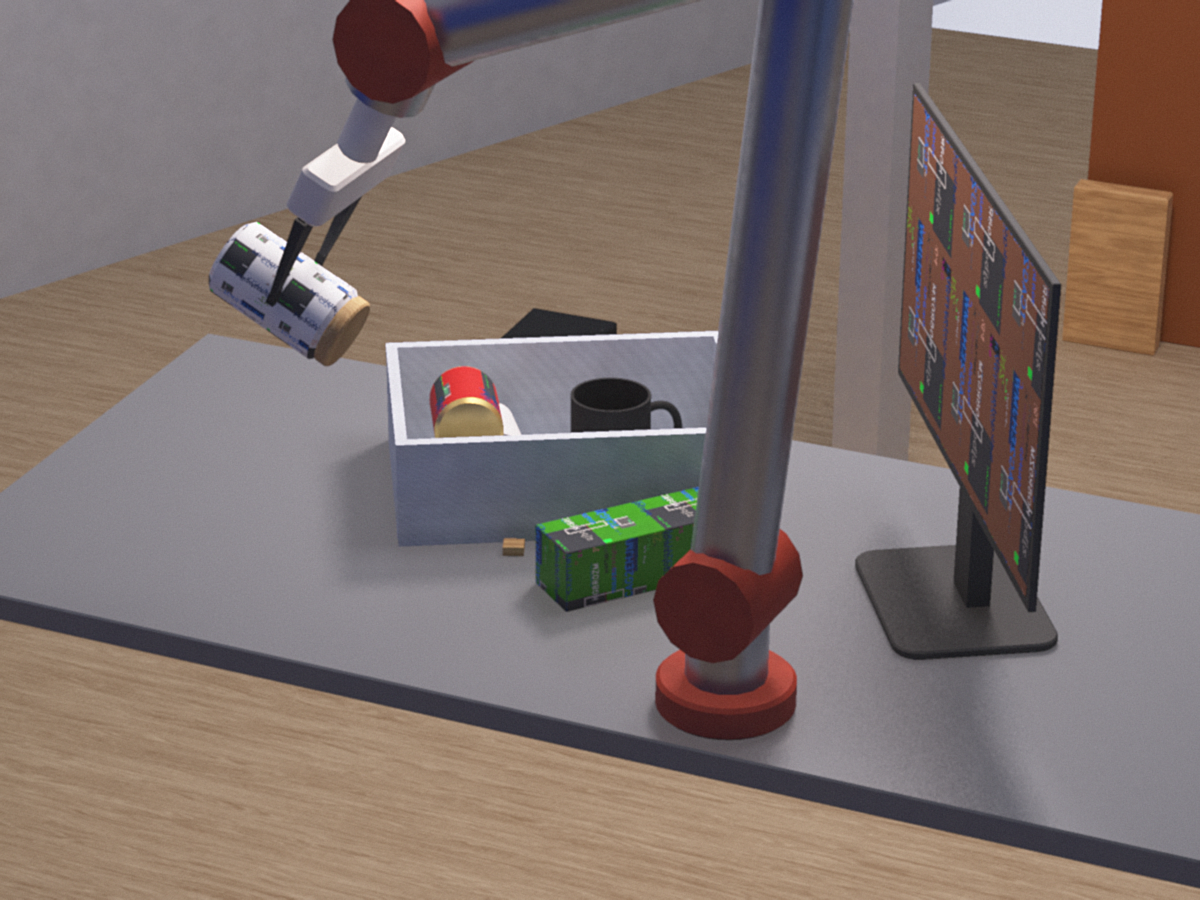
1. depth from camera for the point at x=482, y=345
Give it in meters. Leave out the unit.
3.46
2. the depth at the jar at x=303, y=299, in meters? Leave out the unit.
3.00
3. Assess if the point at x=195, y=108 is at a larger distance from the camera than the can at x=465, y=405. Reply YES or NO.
YES
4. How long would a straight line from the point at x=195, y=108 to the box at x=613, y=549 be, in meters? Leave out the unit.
3.47
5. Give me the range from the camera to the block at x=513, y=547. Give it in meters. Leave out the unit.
3.26
